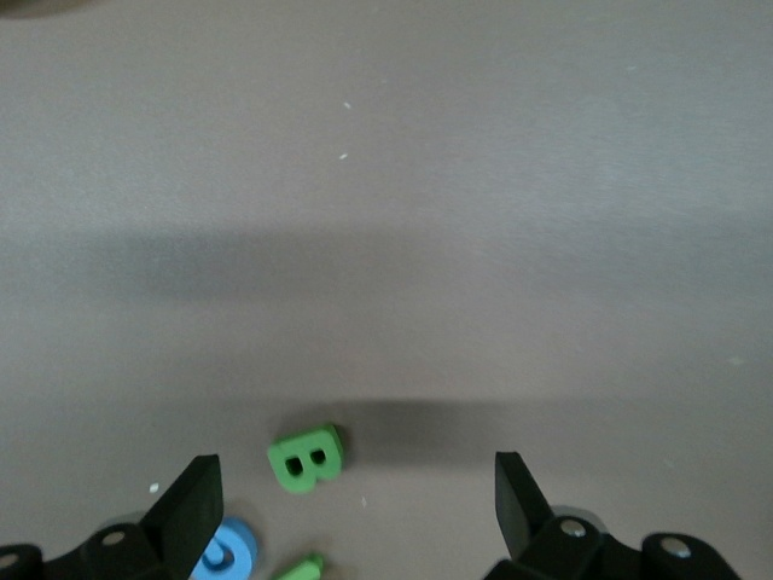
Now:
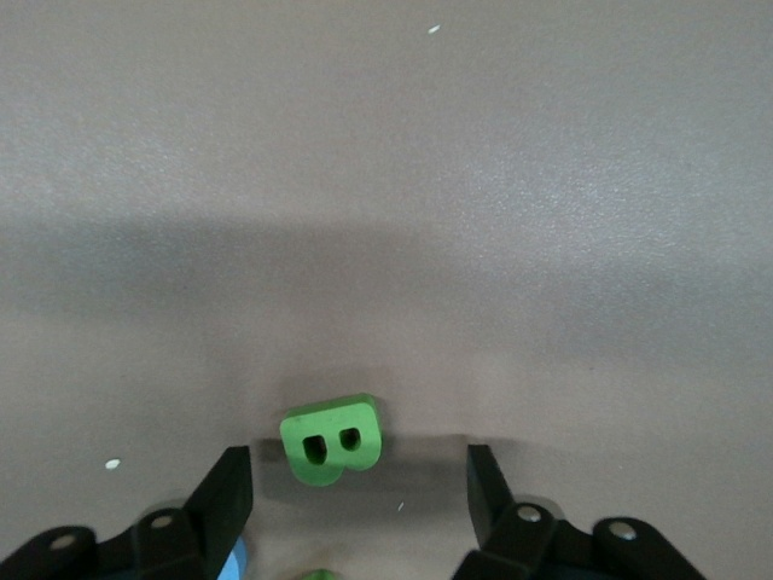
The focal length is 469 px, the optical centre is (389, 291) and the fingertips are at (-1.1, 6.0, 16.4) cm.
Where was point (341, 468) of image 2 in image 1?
[313, 479]
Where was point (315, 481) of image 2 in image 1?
[296, 489]
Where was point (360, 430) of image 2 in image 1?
[325, 452]
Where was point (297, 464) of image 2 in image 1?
[282, 477]
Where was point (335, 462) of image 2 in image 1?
[309, 475]
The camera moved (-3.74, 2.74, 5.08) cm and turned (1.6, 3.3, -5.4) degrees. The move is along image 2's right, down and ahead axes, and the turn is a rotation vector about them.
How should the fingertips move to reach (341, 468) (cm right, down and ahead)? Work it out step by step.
Same point in image 1: (313, 479)
Lens distortion: small
Without the rotation = (313, 479) rotated by (-1.6, -3.3, 5.4) degrees = (265, 487)
Shift in x = 265 − 341 = -76 px
Pixels from centre = 265 − 389 = -124 px
Depth = (focal length × move right − pixels from centre × move ahead) ÷ shift = (469 × (-3.74) − (-124) × 5.08) ÷ (-76) = (-1754.06 − (-629.92)) ÷ (-76) = -1124.14 ÷ (-76) = 14.8 cm
Right of the camera = (x − centre x) × depth ÷ focal length = (341 − 389) × 14.8 ÷ 469 = -1.5 cm
Down from the camera = (y − centre y) × depth ÷ focal length = (468 − 291) × 14.8 ÷ 469 = 5.6 cm
Offset = (right, down, depth) − fingertips = (-1.5, 5.6, 14.8) − (-1.1, 6.0, 16.4) = (-0.4, -0.4, -1.6) cm
Is that point where the fingertips would close? yes
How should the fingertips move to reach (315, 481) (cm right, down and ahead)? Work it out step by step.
Same point in image 1: (296, 489)
Lens distortion: small
Without the rotation = (296, 489) rotated by (-1.6, -3.3, 5.4) degrees = (247, 496)
Shift in x = 247 − 315 = -68 px
Pixels from centre = 247 − 389 = -142 px
Depth = (focal length × move right − pixels from centre × move ahead) ÷ shift = (469 × (-3.74) − (-142) × 5.08) ÷ (-68) = (-1754.06 − (-721.36)) ÷ (-68) = -1032.7 ÷ (-68) = 15.2 cm
Right of the camera = (x − centre x) × depth ÷ focal length = (315 − 389) × 15.2 ÷ 469 = -2.4 cm
Down from the camera = (y − centre y) × depth ÷ focal length = (481 − 291) × 15.2 ÷ 469 = 6.2 cm
Offset = (right, down, depth) − fingertips = (-2.4, 6.2, 15.2) − (-1.1, 6.0, 16.4) = (-1.3, 0.2, -1.2) cm
Is that point where the fingertips would close? yes
